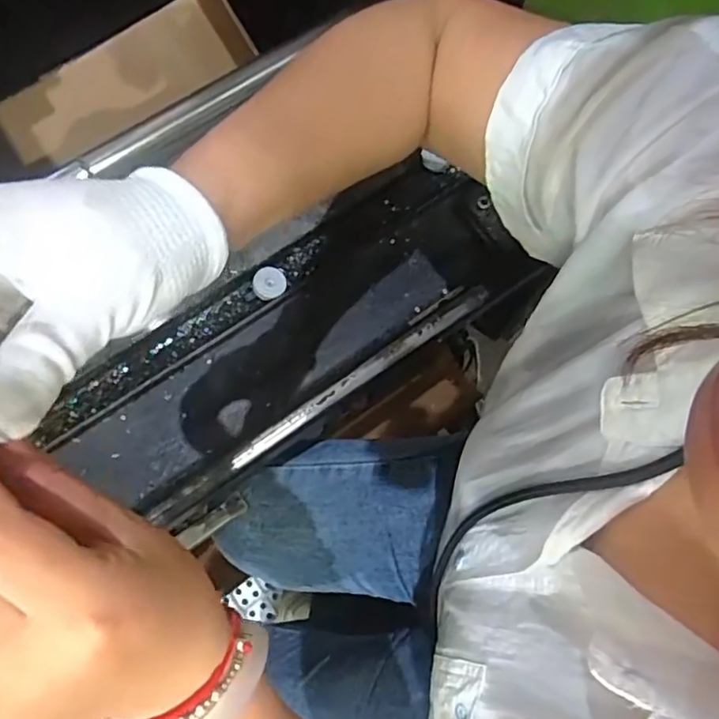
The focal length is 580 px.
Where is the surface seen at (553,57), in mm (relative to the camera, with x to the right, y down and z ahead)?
(91, -141, 273)

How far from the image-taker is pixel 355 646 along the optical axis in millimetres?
571

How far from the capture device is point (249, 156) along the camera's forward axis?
0.860 feet

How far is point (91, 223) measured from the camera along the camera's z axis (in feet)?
0.669

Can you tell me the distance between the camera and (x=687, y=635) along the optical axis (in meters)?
0.194

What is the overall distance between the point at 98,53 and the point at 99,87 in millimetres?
42

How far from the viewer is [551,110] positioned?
27.2 cm

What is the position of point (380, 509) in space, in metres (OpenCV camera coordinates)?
(0.020, 0.140, 0.547)

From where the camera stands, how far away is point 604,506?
0.239 meters

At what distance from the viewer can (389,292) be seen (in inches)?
22.09

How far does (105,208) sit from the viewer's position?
0.207 m

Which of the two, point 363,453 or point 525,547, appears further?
point 363,453

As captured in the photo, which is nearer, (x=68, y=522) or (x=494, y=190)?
(x=68, y=522)

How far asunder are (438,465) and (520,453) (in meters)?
0.279

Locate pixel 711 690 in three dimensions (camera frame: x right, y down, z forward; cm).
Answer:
(10.4, 9.8, 17.2)

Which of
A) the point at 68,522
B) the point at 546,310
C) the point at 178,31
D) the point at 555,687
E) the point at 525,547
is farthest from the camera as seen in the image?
the point at 178,31

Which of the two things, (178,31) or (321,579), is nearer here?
(321,579)

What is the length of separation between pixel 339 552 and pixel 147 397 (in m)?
0.226

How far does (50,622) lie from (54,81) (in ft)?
2.662

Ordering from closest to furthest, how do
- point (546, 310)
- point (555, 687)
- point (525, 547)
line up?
point (555, 687), point (525, 547), point (546, 310)

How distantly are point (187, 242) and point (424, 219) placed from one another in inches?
14.95

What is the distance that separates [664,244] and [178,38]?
0.810 metres

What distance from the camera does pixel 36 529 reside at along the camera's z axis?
0.172m
